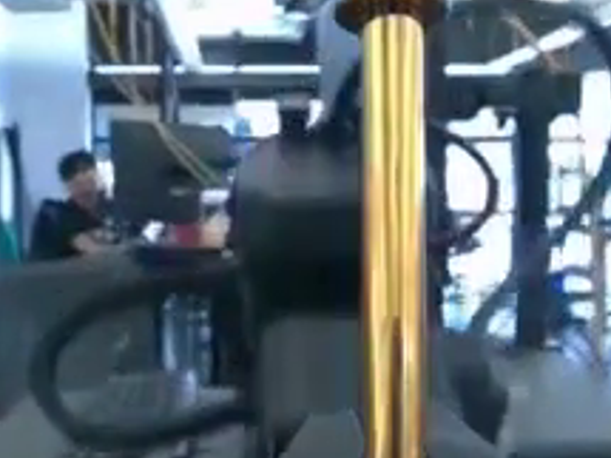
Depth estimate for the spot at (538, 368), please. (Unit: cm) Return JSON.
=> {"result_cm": 117}
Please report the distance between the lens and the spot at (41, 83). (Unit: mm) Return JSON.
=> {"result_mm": 5303}
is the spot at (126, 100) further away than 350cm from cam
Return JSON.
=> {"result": true}
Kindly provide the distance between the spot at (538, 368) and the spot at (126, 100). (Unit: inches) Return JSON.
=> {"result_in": 170}
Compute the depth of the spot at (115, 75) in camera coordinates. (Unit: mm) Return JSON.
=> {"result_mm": 5167}
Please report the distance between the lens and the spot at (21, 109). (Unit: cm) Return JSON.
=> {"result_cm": 529}
